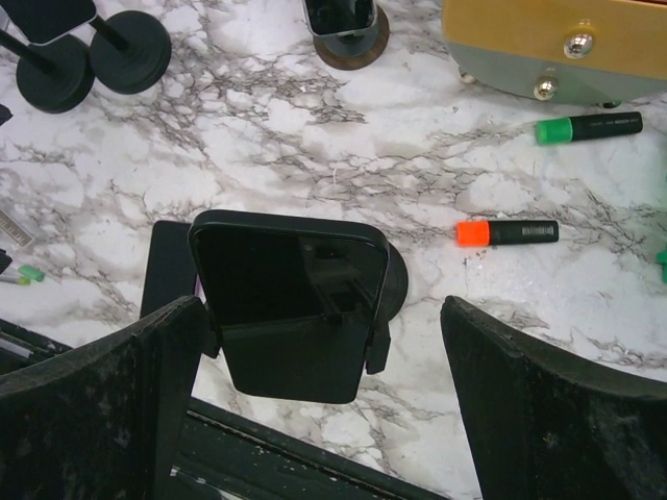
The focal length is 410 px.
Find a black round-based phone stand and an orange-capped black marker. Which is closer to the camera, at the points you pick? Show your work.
Black round-based phone stand: at (130, 47), depth ≈ 52.9 cm
Orange-capped black marker: at (477, 233), depth ≈ 44.1 cm
Depths: 44.1 < 52.9
Closer to the camera: orange-capped black marker
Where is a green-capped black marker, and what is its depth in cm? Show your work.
Position in the image: (570, 129)
Opposite edges: (535, 133), (641, 120)
Apparent size = √((641 - 535)² + (133 - 120)²) = 107 px
Physical size ≈ 10.8 cm
Distance from the camera = focal length · physical size / apparent size = 410 · 10.8 / 107 = 41.4 cm
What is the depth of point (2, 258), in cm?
52.8
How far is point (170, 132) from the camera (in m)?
0.528
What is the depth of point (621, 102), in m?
0.445
